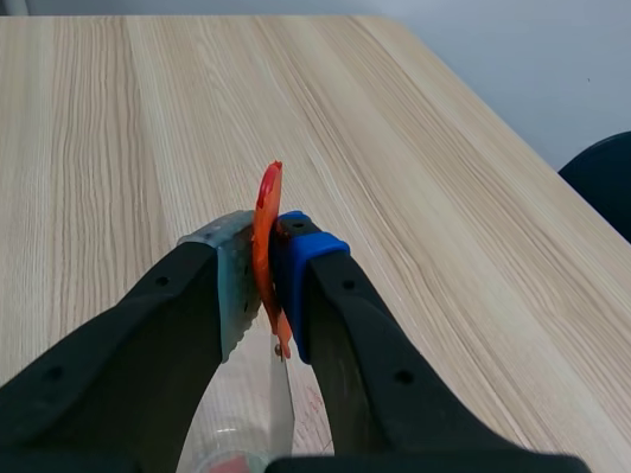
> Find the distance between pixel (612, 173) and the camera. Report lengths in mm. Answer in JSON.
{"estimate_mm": 452}
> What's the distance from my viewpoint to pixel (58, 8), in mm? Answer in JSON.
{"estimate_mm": 788}
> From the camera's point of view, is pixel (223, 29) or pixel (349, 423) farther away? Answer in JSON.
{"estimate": "pixel (223, 29)"}
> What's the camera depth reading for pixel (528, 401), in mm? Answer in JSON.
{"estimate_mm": 301}
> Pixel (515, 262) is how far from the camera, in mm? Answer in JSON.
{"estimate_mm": 382}
